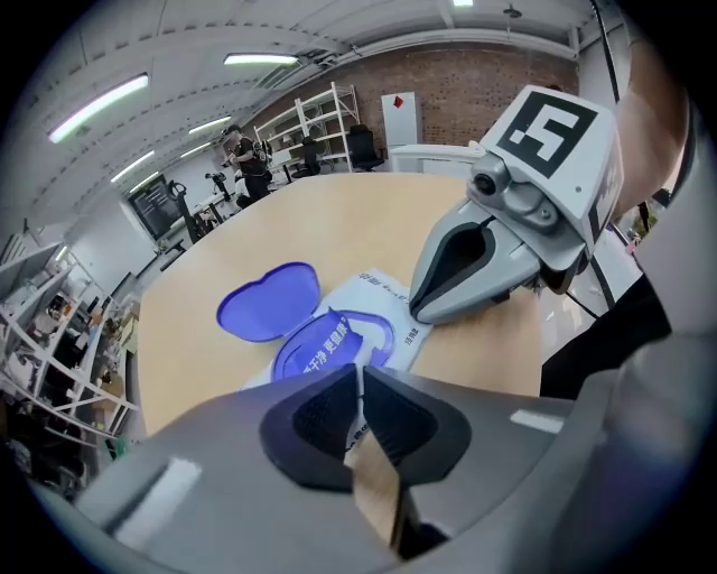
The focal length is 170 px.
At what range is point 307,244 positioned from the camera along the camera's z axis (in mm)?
343

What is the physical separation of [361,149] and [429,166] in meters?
1.41

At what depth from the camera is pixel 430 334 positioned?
0.17 meters

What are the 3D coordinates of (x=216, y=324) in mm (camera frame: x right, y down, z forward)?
(-239, 68, 233)

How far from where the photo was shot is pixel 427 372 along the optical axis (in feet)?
0.47

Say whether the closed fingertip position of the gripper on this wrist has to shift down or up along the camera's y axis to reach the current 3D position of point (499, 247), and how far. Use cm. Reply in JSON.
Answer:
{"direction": "up", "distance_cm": 8.0}

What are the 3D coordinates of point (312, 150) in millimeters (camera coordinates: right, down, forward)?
(-984, -2857, 3000)

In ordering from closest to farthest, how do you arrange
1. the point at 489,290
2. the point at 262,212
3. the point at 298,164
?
the point at 489,290
the point at 262,212
the point at 298,164

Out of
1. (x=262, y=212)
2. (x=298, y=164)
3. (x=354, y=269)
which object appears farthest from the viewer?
(x=298, y=164)

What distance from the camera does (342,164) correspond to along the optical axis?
142.52 inches

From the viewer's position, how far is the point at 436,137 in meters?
2.40

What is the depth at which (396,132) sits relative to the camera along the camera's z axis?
7.493 feet

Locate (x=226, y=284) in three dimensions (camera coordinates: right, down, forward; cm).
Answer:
(-27.6, 0.0, 30.4)

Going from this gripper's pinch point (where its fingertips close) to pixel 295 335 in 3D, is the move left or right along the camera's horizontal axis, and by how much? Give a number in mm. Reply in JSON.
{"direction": "left", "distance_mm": 65}

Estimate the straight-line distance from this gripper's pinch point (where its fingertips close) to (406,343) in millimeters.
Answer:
53

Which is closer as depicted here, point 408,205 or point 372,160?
point 408,205

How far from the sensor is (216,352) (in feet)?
0.64

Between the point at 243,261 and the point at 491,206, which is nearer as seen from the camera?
the point at 491,206

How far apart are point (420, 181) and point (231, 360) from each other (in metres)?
0.70

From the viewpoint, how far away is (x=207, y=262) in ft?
1.29

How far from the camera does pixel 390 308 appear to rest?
17.1 centimetres

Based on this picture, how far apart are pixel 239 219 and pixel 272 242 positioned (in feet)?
1.30

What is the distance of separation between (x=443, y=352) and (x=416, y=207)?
0.35 m

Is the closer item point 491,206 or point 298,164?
point 491,206

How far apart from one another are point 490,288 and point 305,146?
428.6cm

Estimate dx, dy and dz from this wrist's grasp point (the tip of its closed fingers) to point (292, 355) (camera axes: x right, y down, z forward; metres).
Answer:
(-0.064, 0.009, 0.025)

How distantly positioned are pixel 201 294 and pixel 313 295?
1.064 ft
